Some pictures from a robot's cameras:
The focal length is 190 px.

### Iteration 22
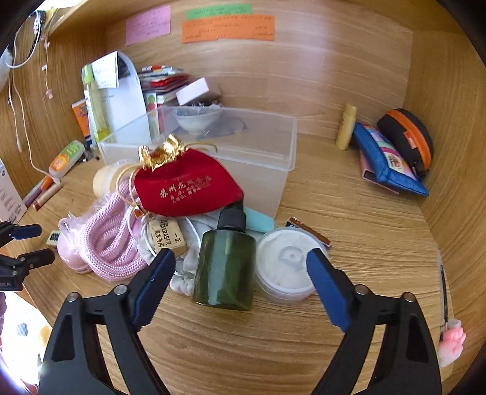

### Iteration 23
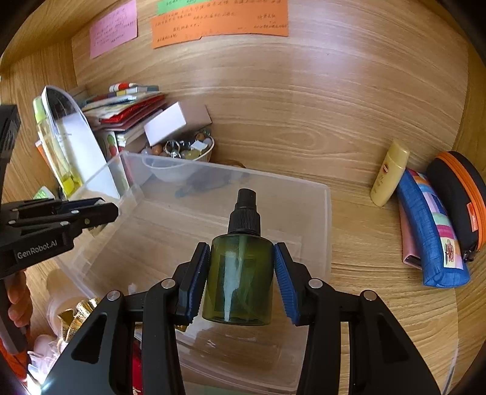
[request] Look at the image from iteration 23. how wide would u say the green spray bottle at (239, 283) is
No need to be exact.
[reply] roughly 4 centimetres
